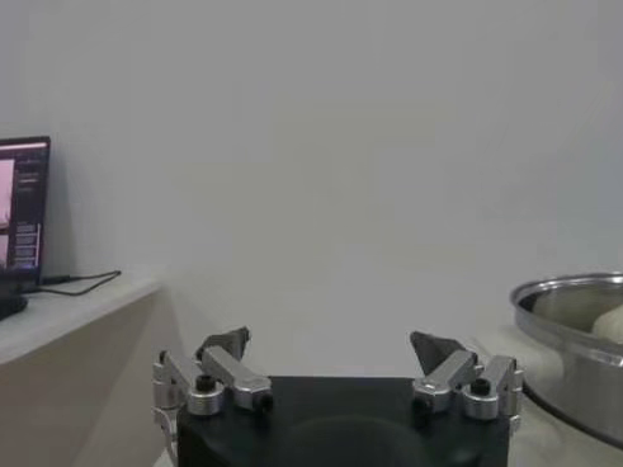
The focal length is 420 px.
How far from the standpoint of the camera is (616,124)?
604mm

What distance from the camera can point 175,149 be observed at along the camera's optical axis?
67.8cm

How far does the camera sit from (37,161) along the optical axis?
67.0 centimetres

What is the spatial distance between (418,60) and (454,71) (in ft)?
0.189

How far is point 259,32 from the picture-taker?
2.123 ft

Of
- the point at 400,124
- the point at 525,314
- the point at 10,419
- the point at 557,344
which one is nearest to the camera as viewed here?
the point at 557,344

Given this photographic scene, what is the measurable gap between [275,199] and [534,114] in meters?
0.412

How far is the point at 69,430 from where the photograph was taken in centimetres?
75.1

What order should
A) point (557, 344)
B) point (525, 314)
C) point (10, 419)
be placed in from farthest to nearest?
point (10, 419) > point (525, 314) > point (557, 344)

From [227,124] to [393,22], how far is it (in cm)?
29.8

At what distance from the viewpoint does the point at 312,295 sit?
0.677 meters

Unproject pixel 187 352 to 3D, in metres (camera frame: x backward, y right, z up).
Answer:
(-0.711, -0.212, -0.202)

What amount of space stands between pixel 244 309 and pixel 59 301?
0.266m

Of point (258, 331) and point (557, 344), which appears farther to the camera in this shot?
point (258, 331)

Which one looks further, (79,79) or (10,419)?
(10,419)

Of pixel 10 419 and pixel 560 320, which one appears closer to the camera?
pixel 560 320

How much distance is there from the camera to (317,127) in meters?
0.651

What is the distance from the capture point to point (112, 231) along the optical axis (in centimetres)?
70.3

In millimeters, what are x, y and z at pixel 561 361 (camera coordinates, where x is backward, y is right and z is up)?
(-301, 183, -93)

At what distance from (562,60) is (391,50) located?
0.250 m

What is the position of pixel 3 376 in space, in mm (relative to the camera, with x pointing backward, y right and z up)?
(-753, -559, -259)

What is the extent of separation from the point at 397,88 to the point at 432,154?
0.370ft

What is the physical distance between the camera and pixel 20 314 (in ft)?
1.618
